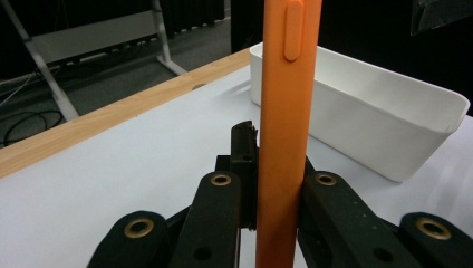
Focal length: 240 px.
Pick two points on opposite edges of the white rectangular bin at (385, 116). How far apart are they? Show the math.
Real size ≈ 13.0 cm
Opposite edges: (364, 164), (395, 72)
Size in pixels = √((395 - 364)² + (164 - 72)²) = 97 px
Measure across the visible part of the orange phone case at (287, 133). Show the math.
Real size ≈ 1.4 cm
Opposite edges: (260, 132), (307, 134)
Size in pixels = √((307 - 260)² + (134 - 132)²) = 47 px
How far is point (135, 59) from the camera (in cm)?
194.3
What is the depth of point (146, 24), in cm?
163.9
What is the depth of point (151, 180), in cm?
30.5
